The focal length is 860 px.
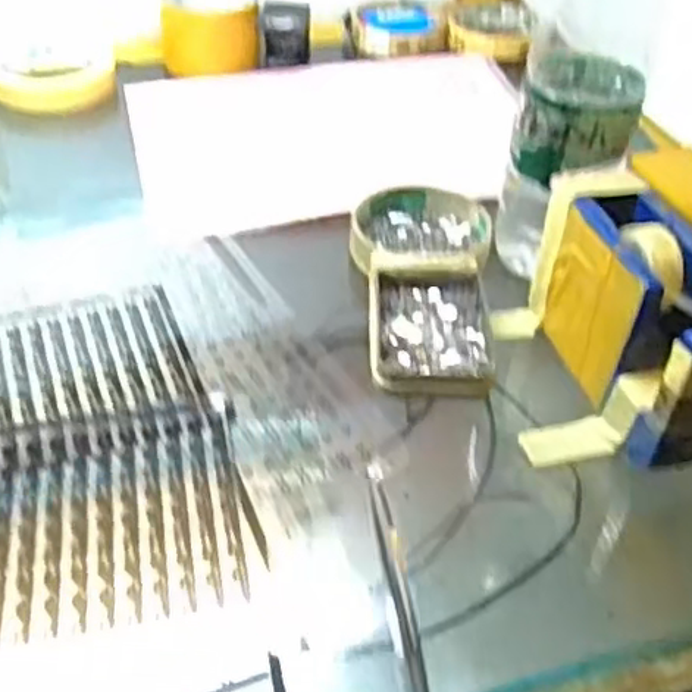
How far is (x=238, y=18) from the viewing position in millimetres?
663

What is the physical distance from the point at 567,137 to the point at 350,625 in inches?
10.20

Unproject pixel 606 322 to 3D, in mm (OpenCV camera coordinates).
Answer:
(117, -11, 393)

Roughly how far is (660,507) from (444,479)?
0.511ft

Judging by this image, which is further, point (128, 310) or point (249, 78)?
point (249, 78)

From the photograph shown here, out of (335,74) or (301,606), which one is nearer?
(301,606)

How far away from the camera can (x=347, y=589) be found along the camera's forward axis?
336 millimetres

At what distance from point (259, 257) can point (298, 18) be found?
259mm

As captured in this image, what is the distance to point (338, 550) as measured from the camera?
0.350 m

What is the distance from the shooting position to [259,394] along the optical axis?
0.414m

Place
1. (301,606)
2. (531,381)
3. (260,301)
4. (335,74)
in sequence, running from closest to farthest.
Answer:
1. (301,606)
2. (260,301)
3. (531,381)
4. (335,74)

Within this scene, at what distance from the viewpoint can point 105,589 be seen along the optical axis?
1.075 ft

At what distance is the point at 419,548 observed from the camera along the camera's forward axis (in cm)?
54.8

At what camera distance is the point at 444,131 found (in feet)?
2.110

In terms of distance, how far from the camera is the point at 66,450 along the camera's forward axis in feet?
1.239

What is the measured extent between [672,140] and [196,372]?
1.318ft

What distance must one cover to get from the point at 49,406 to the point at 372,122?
35.8 centimetres

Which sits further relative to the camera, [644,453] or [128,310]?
[128,310]

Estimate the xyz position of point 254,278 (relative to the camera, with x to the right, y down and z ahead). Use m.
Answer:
(-0.052, -0.038, 0.486)

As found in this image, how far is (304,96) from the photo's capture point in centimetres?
67.0

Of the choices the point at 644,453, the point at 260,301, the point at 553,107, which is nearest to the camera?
the point at 644,453

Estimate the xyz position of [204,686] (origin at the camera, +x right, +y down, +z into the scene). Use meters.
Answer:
(-0.050, 0.122, 0.305)

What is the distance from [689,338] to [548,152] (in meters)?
0.141
